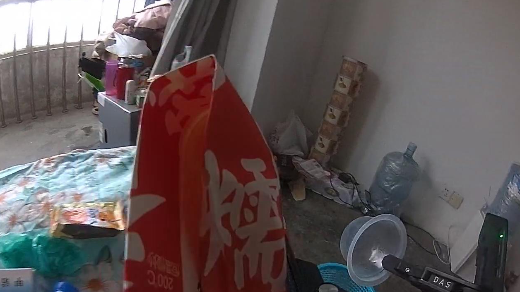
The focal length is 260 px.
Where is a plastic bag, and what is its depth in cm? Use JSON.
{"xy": [288, 139], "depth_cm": 158.3}
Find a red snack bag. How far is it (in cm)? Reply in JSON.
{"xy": [205, 264], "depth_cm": 8.2}
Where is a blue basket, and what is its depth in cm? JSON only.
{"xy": [334, 274], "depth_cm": 74.8}
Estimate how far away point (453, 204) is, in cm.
120.1
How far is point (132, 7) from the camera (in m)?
1.730
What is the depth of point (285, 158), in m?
1.460
